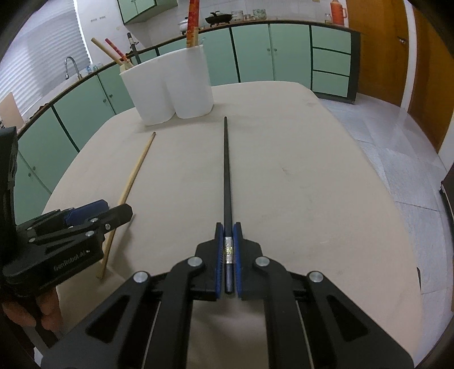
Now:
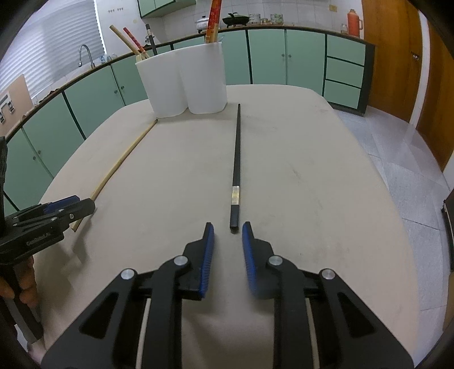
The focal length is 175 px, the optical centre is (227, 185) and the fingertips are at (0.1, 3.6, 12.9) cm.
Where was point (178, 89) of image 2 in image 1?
[163, 95]
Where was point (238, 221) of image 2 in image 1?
[231, 222]
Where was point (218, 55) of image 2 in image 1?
[201, 58]
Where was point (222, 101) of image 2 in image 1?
[208, 103]
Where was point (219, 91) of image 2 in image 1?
[204, 94]
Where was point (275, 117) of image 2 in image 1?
[263, 117]
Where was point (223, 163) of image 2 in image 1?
[214, 166]
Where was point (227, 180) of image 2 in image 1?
[218, 183]
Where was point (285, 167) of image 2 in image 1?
[276, 166]
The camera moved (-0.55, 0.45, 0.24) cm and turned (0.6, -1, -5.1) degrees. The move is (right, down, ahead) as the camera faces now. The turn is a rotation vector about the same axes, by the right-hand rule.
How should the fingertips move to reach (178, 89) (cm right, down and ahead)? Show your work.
In image 1: (163, 95)
Lens distortion: too large to triangulate
Depth by eye ≈ 26.1 cm
Right of the camera ≈ -8.6 cm
Down from the camera ≈ -16.7 cm
Offset = (right, down, depth) - fingertips = (-8.6, -16.7, 26.1) - (0.1, 3.6, 12.9) = (-8.7, -20.3, 13.2) cm
Between the fingers? no
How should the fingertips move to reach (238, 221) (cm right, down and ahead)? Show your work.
In image 1: (231, 222)
Lens distortion: small
With the camera's turn undone = (231, 222) rotated by (-0.6, 1, 5.1) degrees = (231, 224)
Shift in x = 231 - 238 = -7 px, too small to triangulate
Depth by eye ≈ 13.2 cm
Right of the camera = (x - centre x) * depth / focal length = (238 - 227) * 13.2 / 175 = 0.8 cm
Down from the camera = (y - centre y) * depth / focal length = (221 - 185) * 13.2 / 175 = 2.7 cm
Offset = (right, down, depth) - fingertips = (0.8, 2.7, 13.2) - (0.1, 3.6, 12.9) = (0.7, -0.9, 0.3) cm
Between the fingers? yes
